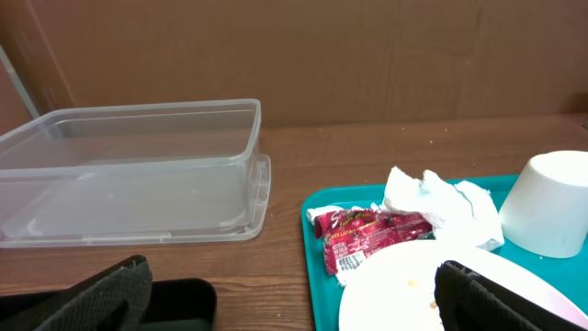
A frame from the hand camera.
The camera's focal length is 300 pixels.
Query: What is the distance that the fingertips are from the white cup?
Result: ~30.2 centimeters
